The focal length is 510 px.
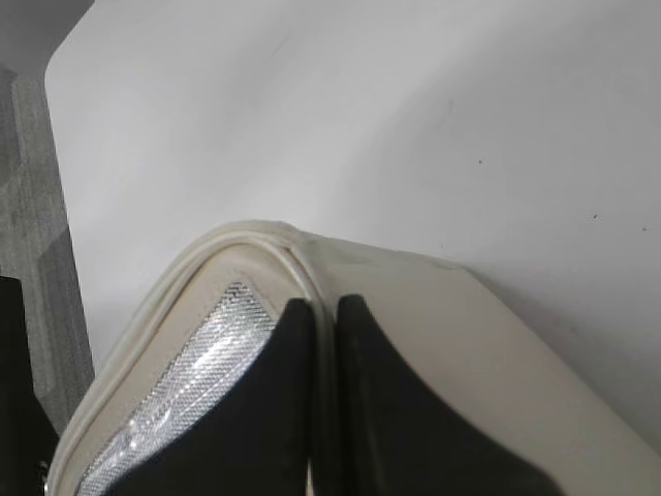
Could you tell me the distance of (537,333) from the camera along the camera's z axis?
0.824ft

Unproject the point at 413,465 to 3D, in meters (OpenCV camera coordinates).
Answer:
(0.009, 0.027, 0.059)

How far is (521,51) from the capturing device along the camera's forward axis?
0.932 feet

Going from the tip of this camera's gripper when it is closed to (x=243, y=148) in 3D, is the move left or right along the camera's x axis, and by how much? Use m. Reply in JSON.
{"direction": "left", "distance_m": 0.069}

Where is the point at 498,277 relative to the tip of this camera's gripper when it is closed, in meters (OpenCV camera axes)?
(0.088, 0.000, 0.146)

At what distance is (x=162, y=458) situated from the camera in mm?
62

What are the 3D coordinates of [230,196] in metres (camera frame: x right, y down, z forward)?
(-0.080, -0.025, 0.396)

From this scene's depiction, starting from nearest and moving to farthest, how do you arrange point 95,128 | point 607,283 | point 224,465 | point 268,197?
point 224,465, point 607,283, point 268,197, point 95,128

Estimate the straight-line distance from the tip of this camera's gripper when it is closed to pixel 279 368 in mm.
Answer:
37

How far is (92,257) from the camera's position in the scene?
0.496m

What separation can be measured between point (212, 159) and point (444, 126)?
0.201 metres

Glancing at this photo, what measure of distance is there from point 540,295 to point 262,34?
0.291 meters

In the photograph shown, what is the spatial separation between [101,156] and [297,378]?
1.651ft

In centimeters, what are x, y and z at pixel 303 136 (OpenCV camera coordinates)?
(-2.1, -6.7, 36.5)

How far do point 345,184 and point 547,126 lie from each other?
127 millimetres

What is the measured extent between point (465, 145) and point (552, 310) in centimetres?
10.3

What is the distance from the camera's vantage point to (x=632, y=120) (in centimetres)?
24.5

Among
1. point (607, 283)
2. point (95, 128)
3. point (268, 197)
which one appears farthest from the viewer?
point (95, 128)

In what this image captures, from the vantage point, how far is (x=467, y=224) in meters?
0.283

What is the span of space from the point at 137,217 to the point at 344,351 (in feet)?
1.354

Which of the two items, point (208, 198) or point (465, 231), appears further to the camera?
point (208, 198)

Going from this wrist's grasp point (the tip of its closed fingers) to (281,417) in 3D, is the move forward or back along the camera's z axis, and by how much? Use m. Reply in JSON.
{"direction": "back", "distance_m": 0.050}

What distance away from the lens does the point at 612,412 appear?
0.738ft

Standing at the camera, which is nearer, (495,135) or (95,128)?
(495,135)

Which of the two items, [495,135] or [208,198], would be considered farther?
[208,198]

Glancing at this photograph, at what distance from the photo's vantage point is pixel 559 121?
26.5 cm

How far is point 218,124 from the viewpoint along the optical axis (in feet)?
1.376
